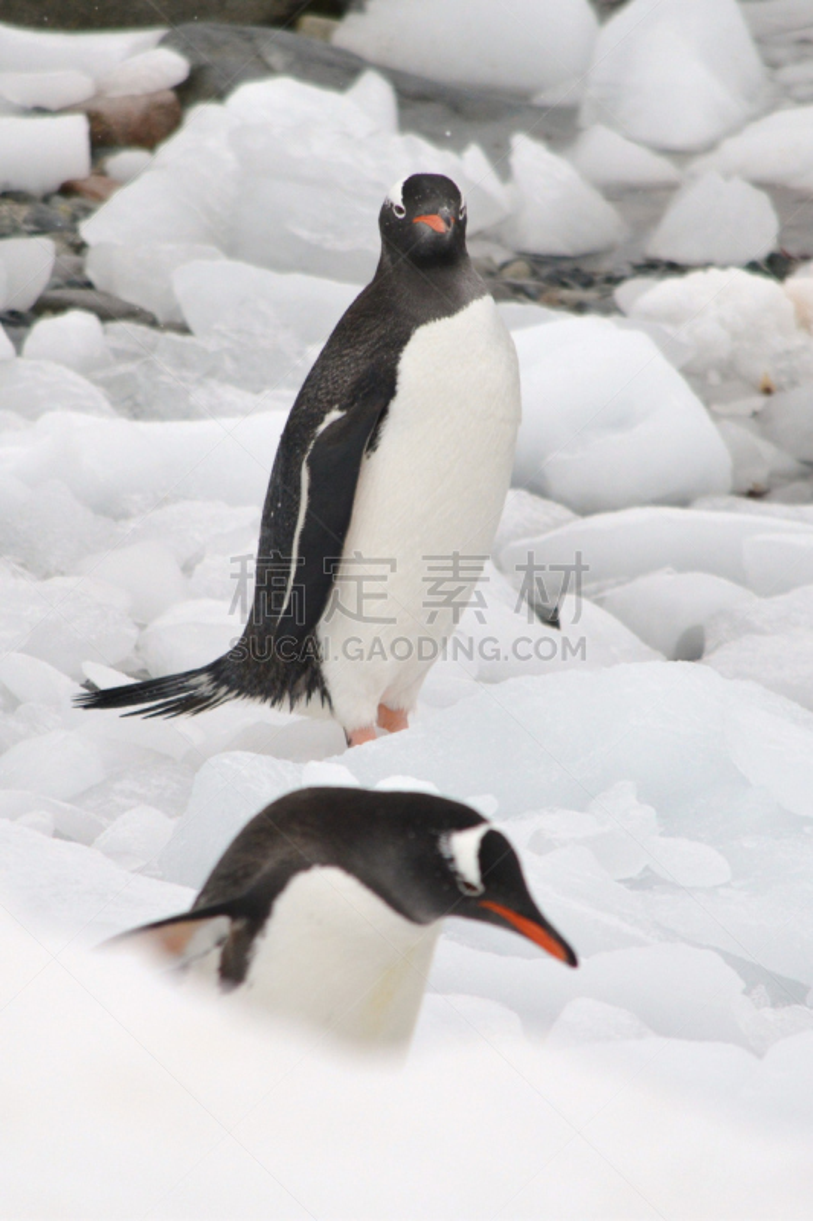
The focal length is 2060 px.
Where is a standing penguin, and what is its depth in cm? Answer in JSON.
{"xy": [375, 490], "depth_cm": 252.3}
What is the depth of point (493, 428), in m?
2.523
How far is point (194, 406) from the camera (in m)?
3.587
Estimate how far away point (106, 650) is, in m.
2.920
